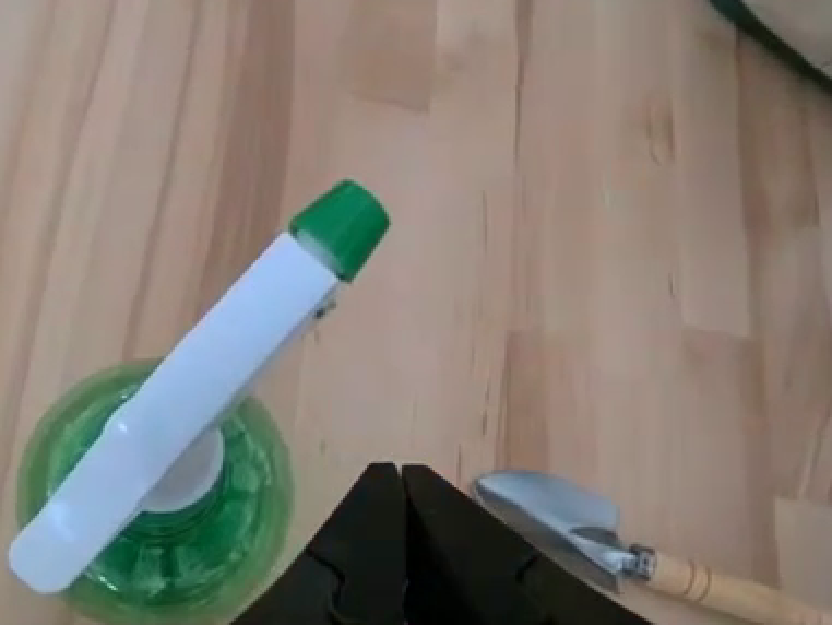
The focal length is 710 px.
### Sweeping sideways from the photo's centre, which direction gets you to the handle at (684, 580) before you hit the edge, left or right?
right

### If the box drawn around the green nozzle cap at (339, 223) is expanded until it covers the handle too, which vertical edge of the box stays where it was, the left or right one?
left

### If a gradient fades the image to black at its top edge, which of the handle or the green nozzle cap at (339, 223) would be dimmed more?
the green nozzle cap

